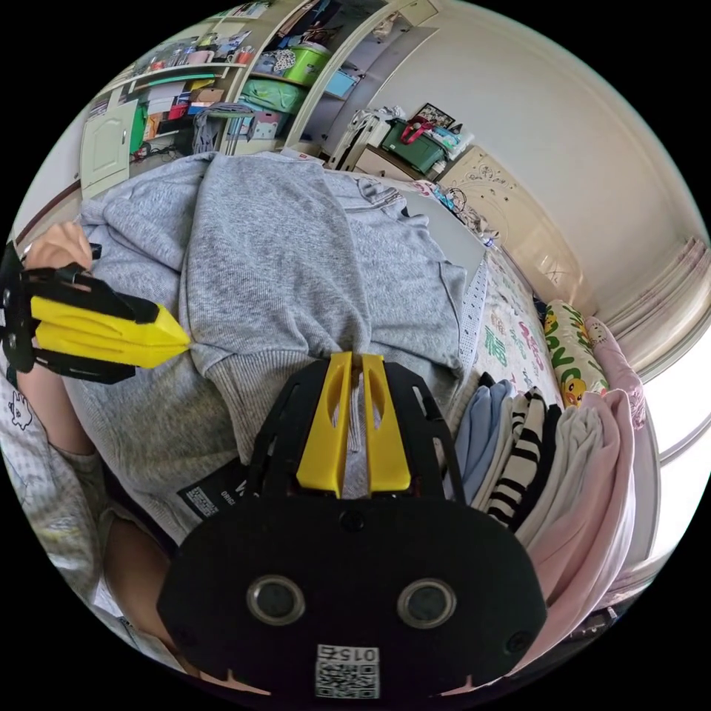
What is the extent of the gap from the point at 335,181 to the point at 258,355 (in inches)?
18.99

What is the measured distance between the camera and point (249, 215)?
0.622 feet

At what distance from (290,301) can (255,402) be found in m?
0.092

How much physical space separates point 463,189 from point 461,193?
35.8 centimetres

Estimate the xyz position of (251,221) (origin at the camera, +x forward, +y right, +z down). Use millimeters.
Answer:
(190, -115, -157)

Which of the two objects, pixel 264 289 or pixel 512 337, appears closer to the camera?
pixel 264 289

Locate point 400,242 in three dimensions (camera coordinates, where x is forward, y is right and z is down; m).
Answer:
(0.369, 0.092, -0.232)

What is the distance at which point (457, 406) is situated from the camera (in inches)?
10.38

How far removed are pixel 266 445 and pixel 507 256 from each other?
2283 millimetres

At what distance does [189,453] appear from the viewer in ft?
0.338

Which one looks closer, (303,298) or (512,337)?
(303,298)

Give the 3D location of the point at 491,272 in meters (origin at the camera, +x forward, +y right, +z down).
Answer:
(0.828, 0.663, -0.425)

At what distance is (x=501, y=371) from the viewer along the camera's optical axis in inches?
15.24

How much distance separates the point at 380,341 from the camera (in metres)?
0.210

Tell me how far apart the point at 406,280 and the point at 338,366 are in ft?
0.782

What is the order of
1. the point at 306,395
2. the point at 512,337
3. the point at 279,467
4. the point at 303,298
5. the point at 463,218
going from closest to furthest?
the point at 279,467
the point at 306,395
the point at 303,298
the point at 512,337
the point at 463,218

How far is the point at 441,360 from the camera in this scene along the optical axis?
0.798 ft

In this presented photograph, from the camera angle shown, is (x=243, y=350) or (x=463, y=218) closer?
(x=243, y=350)

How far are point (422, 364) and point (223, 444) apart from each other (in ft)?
0.693

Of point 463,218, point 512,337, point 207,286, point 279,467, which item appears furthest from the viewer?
point 463,218

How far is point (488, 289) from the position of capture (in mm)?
591

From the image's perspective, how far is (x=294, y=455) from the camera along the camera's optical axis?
6.6 centimetres

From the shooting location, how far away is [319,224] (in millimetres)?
241
